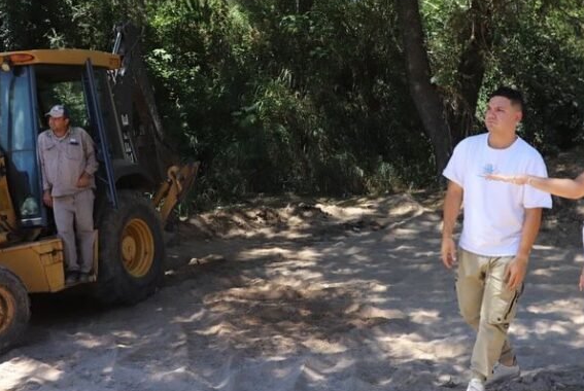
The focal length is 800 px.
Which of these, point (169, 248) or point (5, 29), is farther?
point (5, 29)

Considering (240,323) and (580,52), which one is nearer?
(240,323)

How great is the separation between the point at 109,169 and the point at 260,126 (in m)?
7.45

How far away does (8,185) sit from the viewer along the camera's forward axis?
723cm

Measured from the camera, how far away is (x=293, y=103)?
49.0 feet

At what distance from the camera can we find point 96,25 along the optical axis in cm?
1604

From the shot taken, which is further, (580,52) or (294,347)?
(580,52)

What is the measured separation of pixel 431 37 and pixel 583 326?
8406mm

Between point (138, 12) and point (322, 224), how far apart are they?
24.1 ft

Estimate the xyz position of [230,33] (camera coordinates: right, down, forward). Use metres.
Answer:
(-1.25, -3.31, 16.53)

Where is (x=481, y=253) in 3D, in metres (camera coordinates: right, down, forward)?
(1.05, 0.32, 4.38)

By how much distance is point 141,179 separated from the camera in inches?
337

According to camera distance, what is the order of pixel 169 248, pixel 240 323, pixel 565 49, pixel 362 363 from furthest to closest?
pixel 565 49, pixel 169 248, pixel 240 323, pixel 362 363

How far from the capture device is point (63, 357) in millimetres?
6382

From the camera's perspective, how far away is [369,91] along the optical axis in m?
15.7

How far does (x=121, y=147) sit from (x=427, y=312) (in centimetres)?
342

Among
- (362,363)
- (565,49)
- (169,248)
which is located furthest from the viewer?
(565,49)

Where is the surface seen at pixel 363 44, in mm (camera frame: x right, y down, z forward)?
(1381, -2918, 15507)

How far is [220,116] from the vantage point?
1569 centimetres

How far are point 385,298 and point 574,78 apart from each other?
317 inches

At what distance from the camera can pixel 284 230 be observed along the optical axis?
39.6 feet

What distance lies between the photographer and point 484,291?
4451 mm

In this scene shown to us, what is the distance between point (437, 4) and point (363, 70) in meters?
2.22
